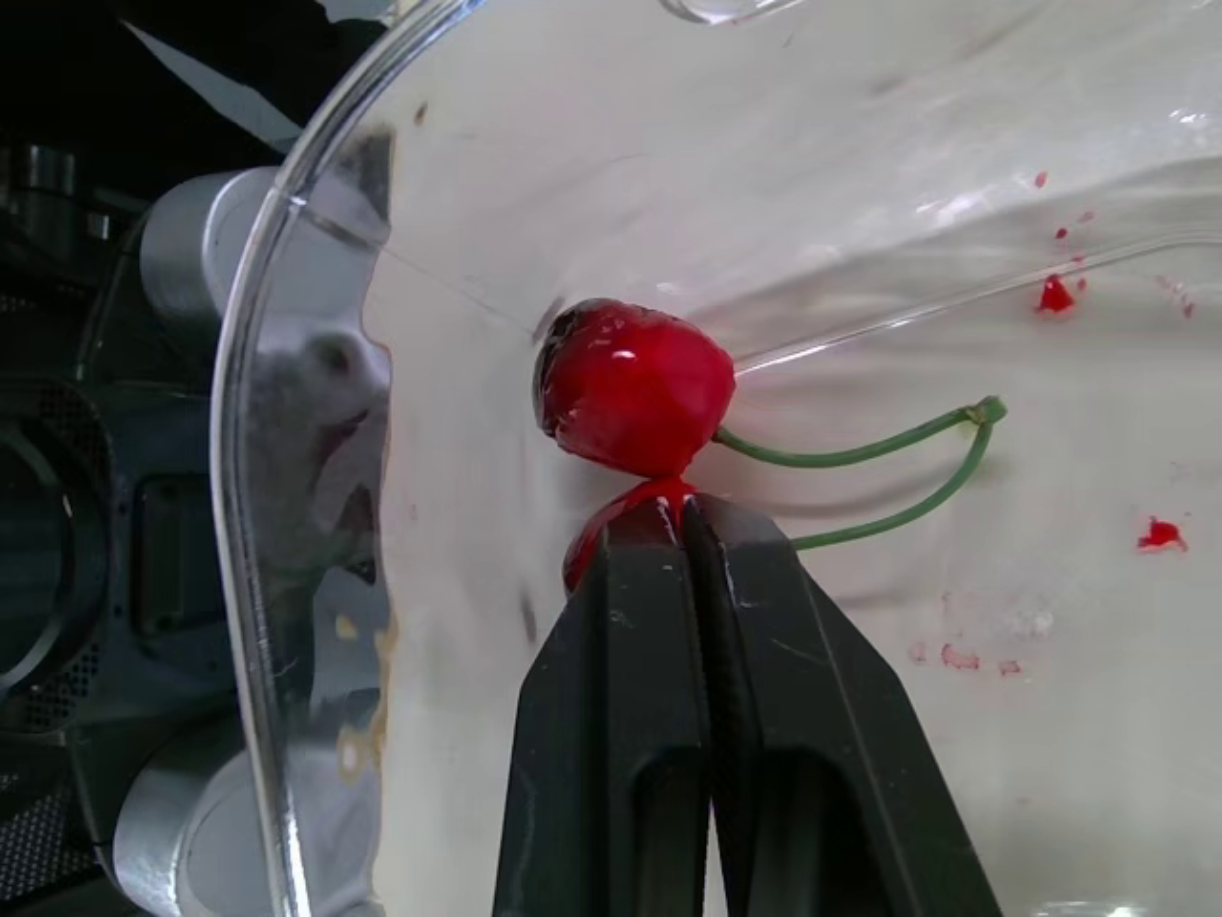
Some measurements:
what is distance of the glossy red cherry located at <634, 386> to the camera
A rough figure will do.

About 101 millimeters.

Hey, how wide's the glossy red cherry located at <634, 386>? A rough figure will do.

About 28 millimeters.

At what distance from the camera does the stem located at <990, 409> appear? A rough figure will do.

About 116 millimeters.

